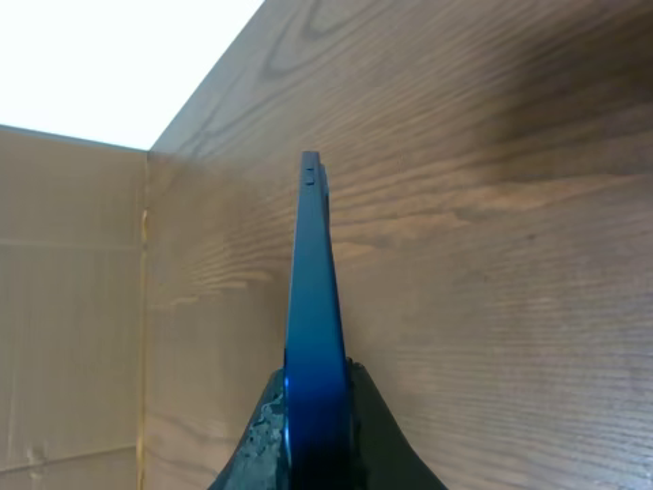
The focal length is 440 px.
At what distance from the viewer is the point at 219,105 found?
628 millimetres

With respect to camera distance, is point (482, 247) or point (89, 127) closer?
point (482, 247)

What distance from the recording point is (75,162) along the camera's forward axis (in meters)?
0.804

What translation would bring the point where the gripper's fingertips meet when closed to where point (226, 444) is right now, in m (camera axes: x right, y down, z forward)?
(-0.121, 0.216, 0.454)

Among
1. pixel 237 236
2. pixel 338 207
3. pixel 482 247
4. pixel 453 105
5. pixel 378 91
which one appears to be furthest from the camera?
pixel 237 236

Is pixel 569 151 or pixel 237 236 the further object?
pixel 237 236

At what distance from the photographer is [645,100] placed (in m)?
0.215

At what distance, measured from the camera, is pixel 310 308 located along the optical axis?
9.0 centimetres

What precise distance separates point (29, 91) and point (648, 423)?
2.816 feet

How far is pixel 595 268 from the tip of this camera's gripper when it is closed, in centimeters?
19.5

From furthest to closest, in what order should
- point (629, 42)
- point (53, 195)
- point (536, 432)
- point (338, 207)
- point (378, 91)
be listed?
point (53, 195) → point (338, 207) → point (378, 91) → point (536, 432) → point (629, 42)

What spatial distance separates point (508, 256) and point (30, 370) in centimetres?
78.4

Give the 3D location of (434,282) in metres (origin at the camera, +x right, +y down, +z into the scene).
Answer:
(0.074, 0.026, 0.308)

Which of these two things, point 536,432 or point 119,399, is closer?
point 536,432

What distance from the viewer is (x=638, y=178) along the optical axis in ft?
0.708

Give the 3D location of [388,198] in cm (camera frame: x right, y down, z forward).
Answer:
(4.8, -3.7, 34.7)

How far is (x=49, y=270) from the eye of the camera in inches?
29.64

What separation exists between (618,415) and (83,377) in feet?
2.661

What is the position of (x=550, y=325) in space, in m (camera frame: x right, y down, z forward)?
(0.121, 0.044, 0.245)

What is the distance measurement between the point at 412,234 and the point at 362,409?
10.24 inches

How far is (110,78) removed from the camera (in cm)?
66.7

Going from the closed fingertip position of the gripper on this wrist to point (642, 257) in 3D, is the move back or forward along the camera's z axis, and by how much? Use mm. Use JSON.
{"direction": "forward", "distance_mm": 118}

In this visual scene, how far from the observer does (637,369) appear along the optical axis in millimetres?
212

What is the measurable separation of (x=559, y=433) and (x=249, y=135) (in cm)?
44.6

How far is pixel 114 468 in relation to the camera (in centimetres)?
78.8

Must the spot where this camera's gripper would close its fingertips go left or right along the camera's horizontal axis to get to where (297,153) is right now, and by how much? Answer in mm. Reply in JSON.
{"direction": "left", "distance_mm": 26}

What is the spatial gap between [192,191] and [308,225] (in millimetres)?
609
